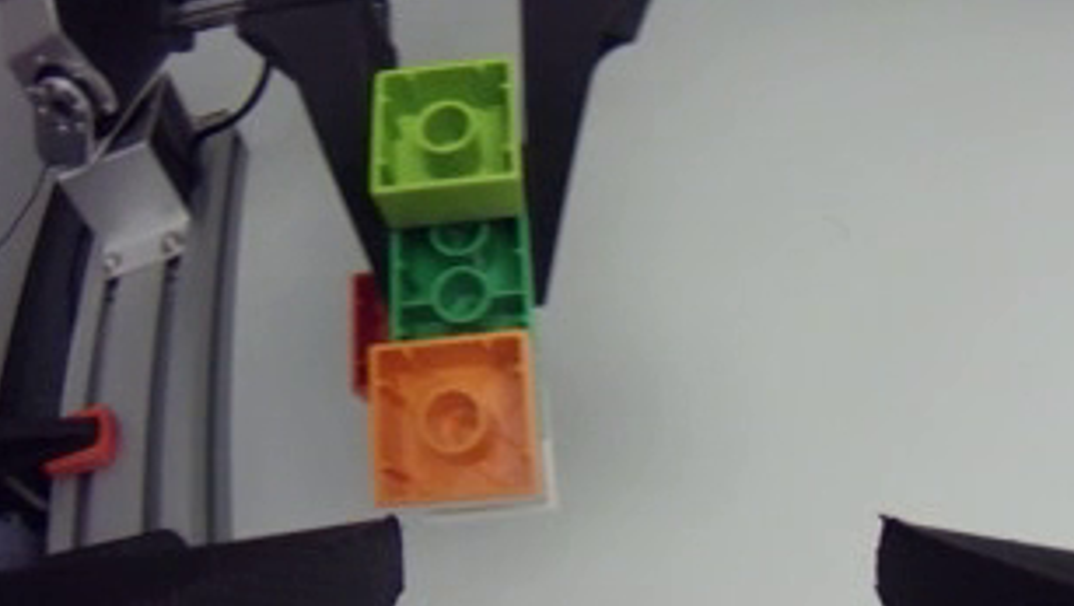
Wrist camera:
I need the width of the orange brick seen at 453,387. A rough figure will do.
0.03 m

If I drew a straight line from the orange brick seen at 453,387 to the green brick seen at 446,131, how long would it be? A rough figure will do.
0.06 m

